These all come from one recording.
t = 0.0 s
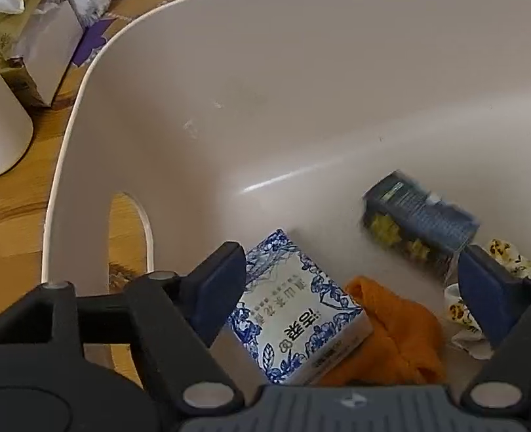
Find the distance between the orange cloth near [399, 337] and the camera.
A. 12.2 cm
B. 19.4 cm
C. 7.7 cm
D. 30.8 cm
B.
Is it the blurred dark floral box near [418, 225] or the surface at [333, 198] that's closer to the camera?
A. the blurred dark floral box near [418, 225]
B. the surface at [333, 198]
A.
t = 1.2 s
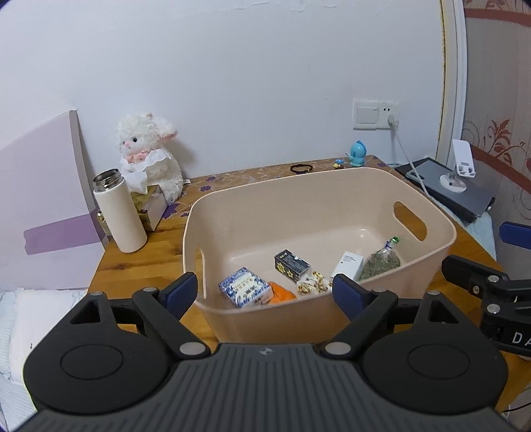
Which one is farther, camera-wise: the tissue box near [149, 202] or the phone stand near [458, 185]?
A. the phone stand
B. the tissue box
A.
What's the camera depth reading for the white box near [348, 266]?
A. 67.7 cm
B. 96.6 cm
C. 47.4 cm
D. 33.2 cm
D.
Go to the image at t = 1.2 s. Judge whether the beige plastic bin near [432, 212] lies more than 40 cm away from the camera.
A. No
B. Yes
A.
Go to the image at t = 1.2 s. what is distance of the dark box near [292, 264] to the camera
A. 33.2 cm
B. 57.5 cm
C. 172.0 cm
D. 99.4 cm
A.
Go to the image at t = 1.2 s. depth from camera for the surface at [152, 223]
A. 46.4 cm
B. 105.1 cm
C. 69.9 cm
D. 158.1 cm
A.
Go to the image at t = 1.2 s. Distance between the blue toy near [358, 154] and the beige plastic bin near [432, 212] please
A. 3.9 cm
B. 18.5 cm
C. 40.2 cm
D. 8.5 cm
C.
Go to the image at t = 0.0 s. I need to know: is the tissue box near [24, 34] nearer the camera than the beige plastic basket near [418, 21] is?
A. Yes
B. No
B.
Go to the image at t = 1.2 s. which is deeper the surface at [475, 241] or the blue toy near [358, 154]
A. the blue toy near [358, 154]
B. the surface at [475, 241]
A.
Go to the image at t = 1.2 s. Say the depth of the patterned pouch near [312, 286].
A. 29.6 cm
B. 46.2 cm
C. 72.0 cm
A.
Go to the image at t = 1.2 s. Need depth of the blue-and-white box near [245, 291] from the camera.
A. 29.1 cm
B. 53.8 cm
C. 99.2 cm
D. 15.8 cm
A.
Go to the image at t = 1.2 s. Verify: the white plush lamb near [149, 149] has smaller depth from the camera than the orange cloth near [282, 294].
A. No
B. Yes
A.
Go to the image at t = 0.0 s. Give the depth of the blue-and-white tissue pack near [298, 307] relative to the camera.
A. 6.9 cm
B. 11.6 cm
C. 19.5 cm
C.
